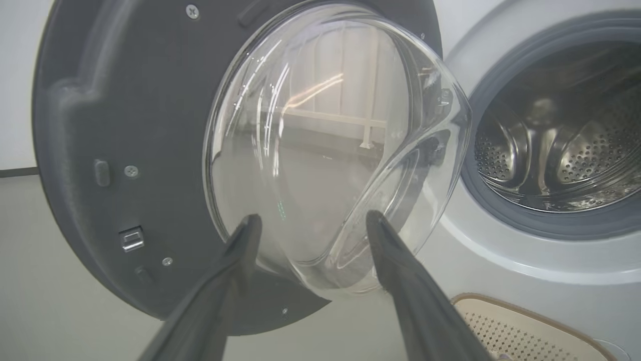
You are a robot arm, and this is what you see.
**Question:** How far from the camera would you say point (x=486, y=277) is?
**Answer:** Roughly 50.1 centimeters from the viewpoint.

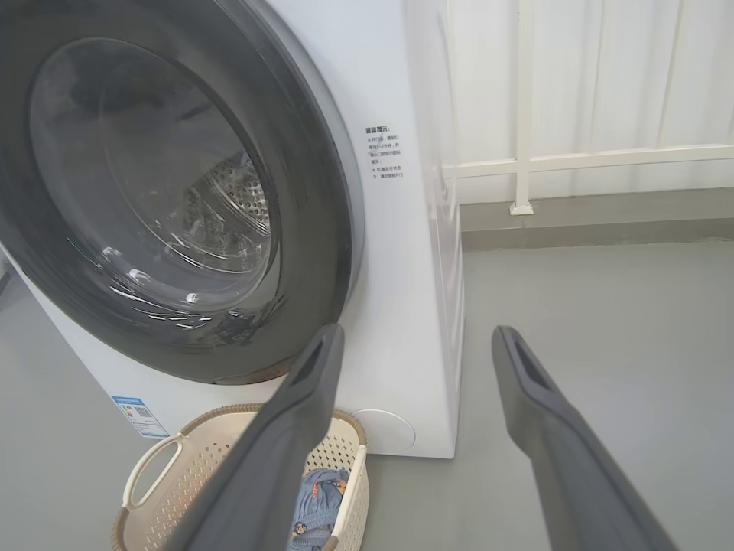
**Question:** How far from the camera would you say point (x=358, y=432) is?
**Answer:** Roughly 49.9 centimeters from the viewpoint.

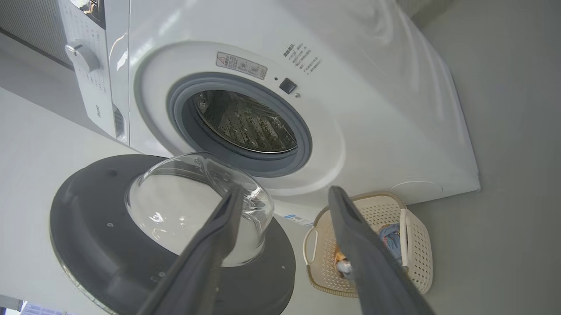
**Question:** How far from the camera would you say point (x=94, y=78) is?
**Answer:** Roughly 43.9 centimeters from the viewpoint.

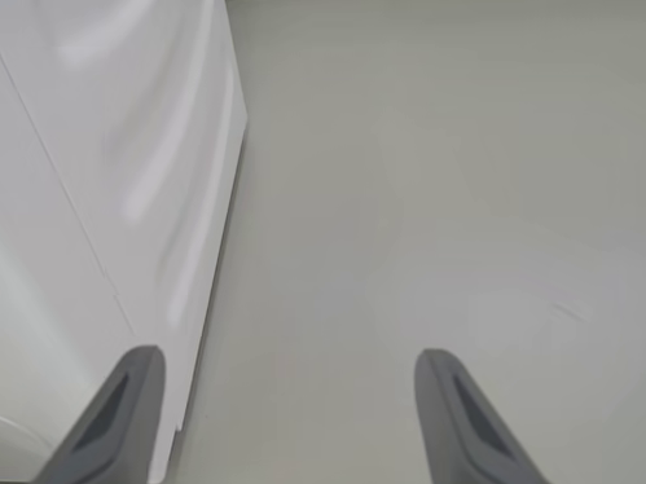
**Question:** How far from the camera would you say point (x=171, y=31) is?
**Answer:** Roughly 46.4 centimeters from the viewpoint.

